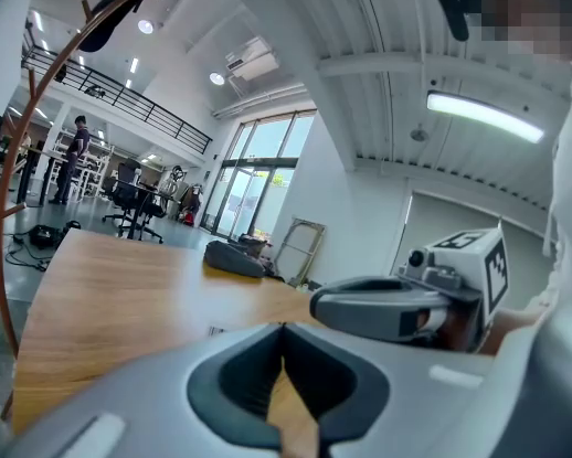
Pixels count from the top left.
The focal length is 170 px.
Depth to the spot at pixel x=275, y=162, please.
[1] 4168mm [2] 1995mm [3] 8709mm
[1]
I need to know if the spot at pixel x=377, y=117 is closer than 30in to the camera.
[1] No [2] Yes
[1]
